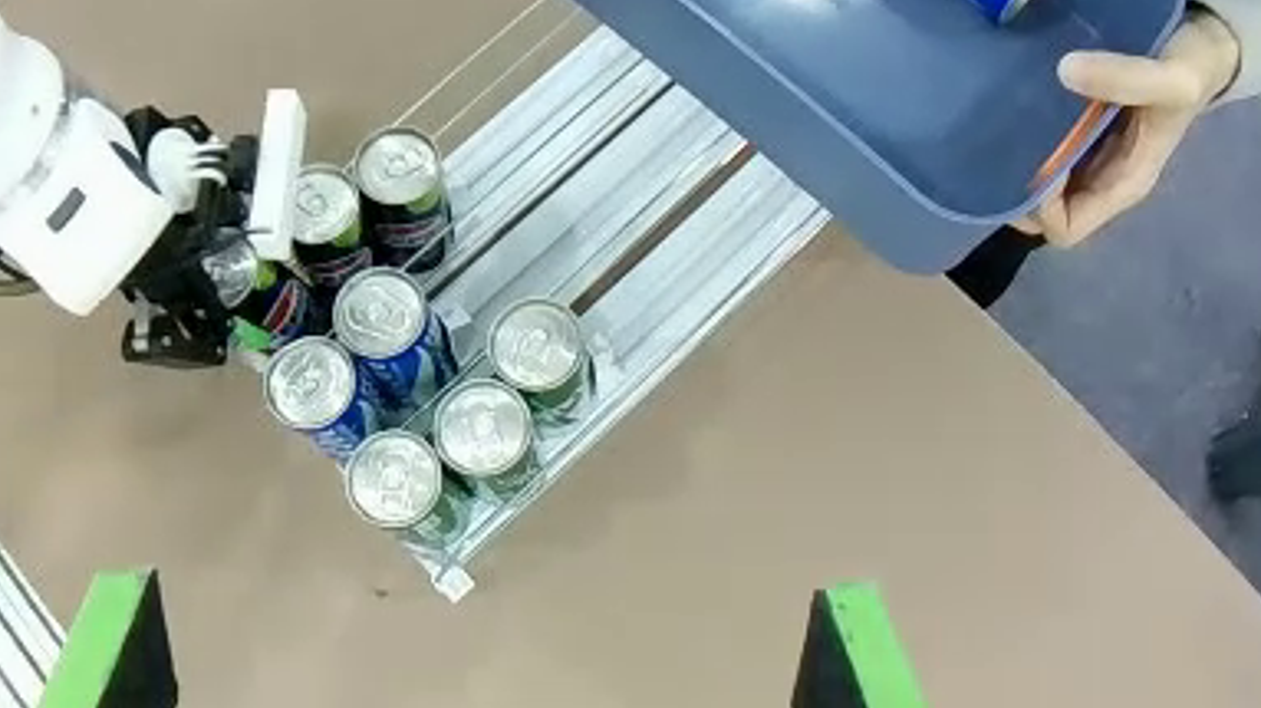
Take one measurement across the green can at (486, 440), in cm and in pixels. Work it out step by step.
Real span ≈ 5.1 cm
Edge pixels: (456, 472), (525, 402)
Span in the image = √((525 − 456)² + (472 − 402)²) = 98 px
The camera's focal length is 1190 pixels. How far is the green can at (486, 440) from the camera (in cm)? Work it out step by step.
Depth = focal length × real span / span in the image = 1190 × 5.1 / 98 = 61.9 cm
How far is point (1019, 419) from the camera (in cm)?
71.2
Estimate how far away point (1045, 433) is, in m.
0.707
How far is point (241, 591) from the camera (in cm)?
74.7
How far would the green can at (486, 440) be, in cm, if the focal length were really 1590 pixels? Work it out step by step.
Depth = focal length × real span / span in the image = 1590 × 5.1 / 98 = 82.7 cm
